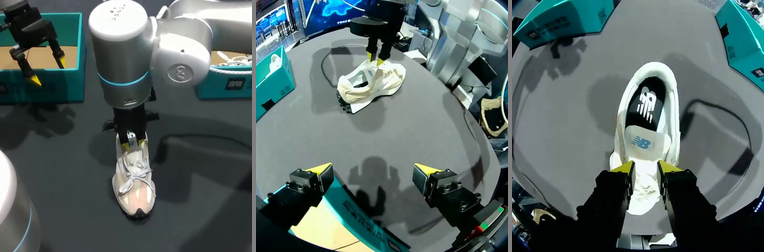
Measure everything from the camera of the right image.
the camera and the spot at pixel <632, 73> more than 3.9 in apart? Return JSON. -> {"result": true}
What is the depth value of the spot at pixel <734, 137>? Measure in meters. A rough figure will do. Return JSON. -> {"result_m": 0.24}
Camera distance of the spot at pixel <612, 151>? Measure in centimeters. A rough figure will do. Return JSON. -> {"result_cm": 23}
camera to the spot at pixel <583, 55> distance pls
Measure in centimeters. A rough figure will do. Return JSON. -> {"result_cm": 22}
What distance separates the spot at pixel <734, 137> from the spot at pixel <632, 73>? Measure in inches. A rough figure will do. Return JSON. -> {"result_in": 13}
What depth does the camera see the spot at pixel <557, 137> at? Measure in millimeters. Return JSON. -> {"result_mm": 228}
